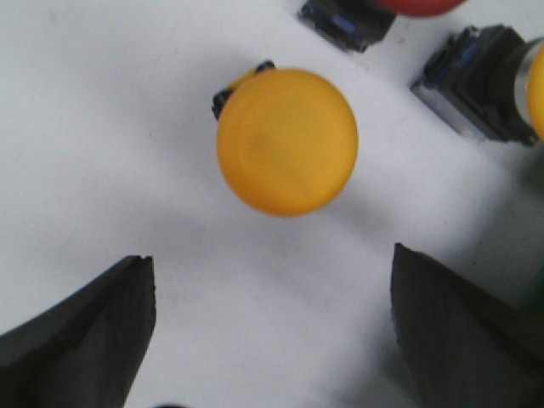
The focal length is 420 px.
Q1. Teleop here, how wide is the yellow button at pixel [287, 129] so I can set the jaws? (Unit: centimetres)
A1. 3.8

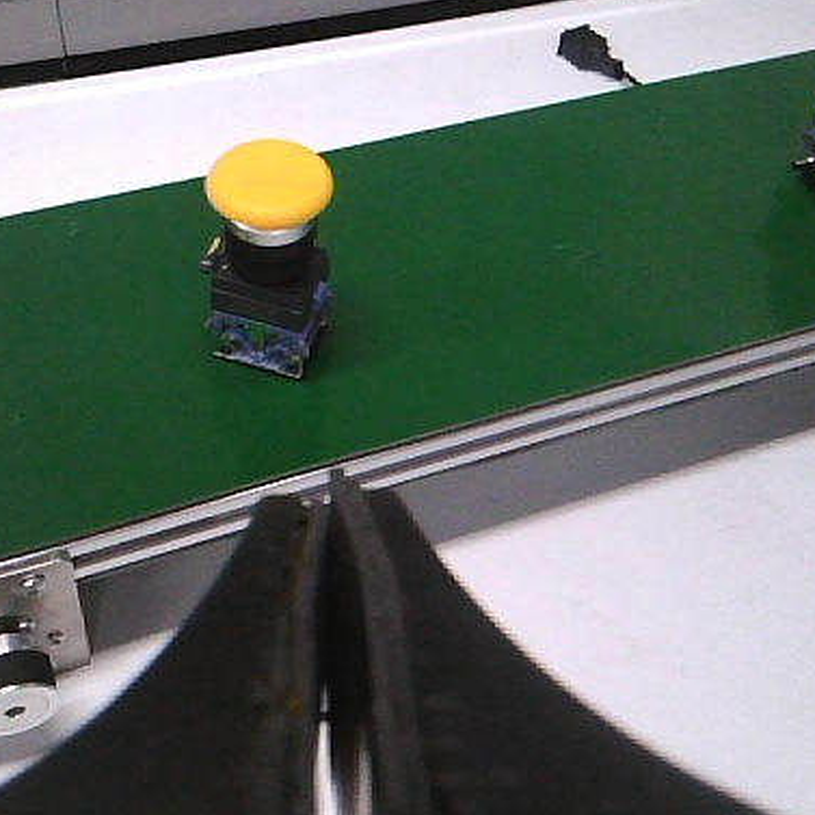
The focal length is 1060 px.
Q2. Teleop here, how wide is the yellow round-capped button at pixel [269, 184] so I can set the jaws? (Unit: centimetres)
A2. 3.6

